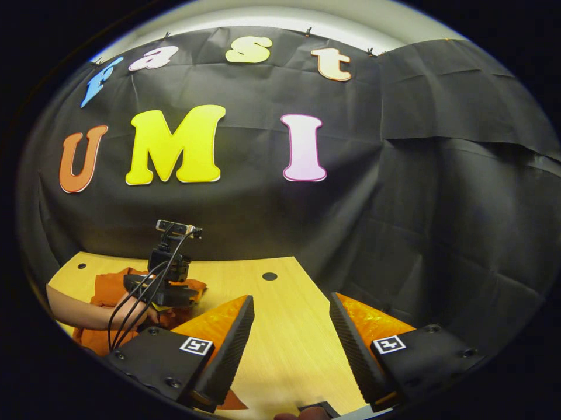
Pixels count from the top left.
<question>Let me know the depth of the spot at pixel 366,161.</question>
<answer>29.5in.</answer>
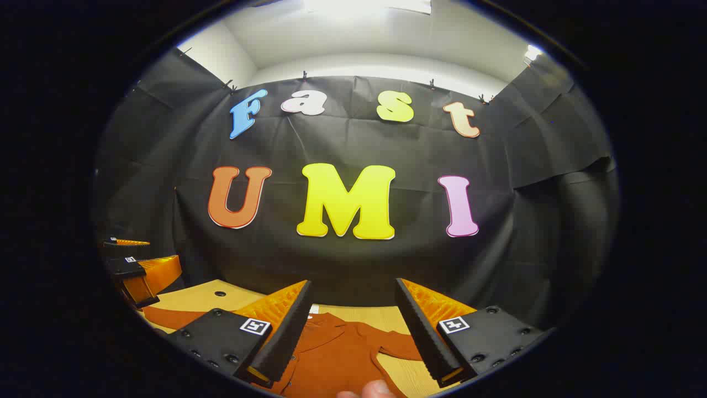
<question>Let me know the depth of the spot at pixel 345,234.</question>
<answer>25.1in.</answer>
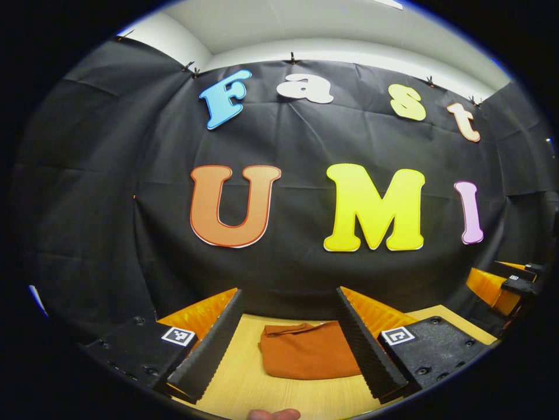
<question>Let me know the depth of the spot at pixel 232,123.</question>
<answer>24.1in.</answer>
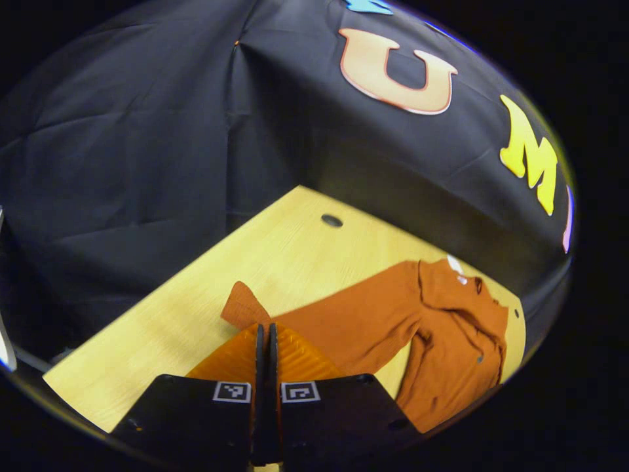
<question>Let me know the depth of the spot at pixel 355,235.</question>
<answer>17.8in.</answer>
